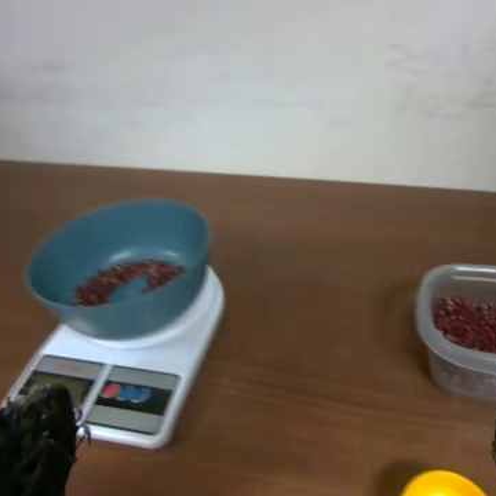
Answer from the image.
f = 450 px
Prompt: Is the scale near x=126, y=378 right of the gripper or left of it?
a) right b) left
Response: b

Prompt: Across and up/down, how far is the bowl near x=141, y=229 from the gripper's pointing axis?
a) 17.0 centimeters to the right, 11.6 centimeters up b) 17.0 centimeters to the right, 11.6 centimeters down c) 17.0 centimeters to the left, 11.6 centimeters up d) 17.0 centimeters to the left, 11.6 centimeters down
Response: d

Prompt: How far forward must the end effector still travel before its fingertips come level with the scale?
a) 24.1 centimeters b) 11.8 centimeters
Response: a

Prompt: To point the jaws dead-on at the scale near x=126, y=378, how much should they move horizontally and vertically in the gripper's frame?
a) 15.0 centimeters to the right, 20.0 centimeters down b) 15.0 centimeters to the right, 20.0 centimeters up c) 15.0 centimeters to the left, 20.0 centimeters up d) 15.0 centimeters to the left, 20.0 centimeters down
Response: d

